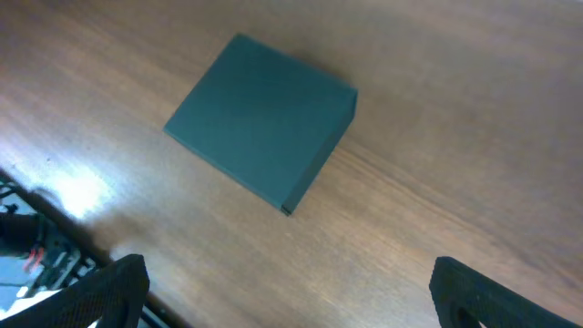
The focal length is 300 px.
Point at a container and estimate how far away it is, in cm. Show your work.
Location: (260, 118)
Edge pixels: (226, 173), (300, 61)
Span in pixels = √((300 - 226)² + (173 - 61)²) = 134 px
Actual span ≈ 18.5 cm
Depth = focal length × actual span / span in pixels = 300 × 18.5 / 134 = 41.4 cm
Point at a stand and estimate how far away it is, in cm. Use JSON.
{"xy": [22, 238], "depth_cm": 42.1}
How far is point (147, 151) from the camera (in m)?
0.502
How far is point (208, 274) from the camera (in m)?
0.427
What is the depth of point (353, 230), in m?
0.414
